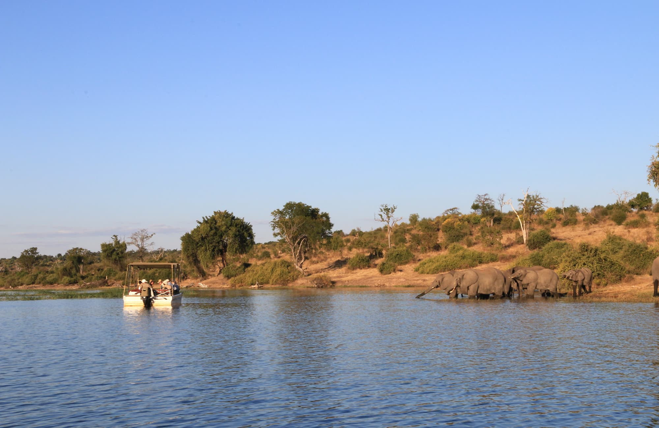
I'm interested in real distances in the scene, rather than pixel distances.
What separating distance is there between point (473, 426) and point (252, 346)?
1222 centimetres

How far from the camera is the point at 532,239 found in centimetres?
6406

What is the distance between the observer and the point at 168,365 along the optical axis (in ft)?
61.9

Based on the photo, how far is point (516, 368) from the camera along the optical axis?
56.0ft

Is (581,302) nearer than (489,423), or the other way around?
(489,423)

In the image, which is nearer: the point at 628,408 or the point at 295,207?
the point at 628,408

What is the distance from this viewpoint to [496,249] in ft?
216

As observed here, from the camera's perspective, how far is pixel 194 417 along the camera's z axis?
12727mm

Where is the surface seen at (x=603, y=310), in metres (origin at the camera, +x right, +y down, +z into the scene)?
(13.83, 4.88, 30.02)

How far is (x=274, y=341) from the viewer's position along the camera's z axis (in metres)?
23.8

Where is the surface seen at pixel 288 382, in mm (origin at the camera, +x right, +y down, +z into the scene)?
(-1120, 4566, 16125)

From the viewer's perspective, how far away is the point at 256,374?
56.3 feet

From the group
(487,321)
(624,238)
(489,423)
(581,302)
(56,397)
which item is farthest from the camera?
(624,238)

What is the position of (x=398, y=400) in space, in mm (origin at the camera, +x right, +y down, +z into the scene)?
(1607, 4366, 13922)

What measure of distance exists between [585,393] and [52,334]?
22.8 metres

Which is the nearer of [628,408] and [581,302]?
[628,408]

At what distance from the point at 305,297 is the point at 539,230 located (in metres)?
34.4

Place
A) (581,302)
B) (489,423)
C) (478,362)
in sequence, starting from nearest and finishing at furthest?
(489,423) < (478,362) < (581,302)

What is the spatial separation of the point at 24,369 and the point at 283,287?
49.4 metres

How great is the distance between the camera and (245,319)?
32.7 meters

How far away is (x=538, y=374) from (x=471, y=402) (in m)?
3.63

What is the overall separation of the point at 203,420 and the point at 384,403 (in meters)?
4.09

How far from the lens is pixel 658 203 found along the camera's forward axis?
72.9m
